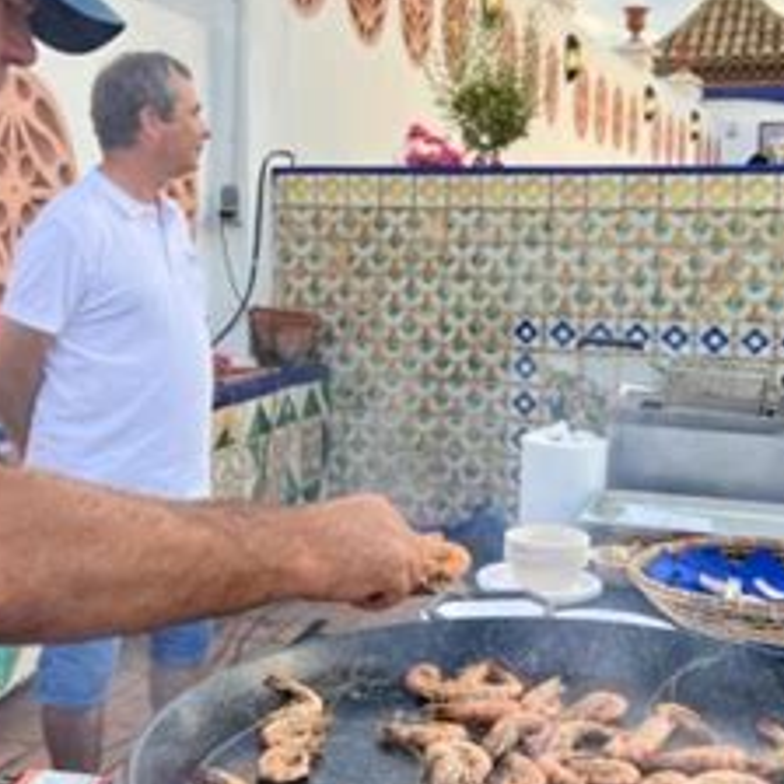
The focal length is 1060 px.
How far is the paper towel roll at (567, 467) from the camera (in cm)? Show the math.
Edge pixels: (562, 422), (562, 524)
Actual size ≈ 21.6 cm
Size in pixels = 524 - 422 = 102 px
Distance from the camera = focal length × actual size / size in pixels = 1060 × 21.6 / 102 = 224.5 cm
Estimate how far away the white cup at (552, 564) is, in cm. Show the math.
Edge pixels: (505, 557), (590, 557)
Actual size ≈ 14.3 cm
Size in pixels = 590 - 505 = 85 px
Distance from the camera = focal length × actual size / size in pixels = 1060 × 14.3 / 85 = 178.3 cm
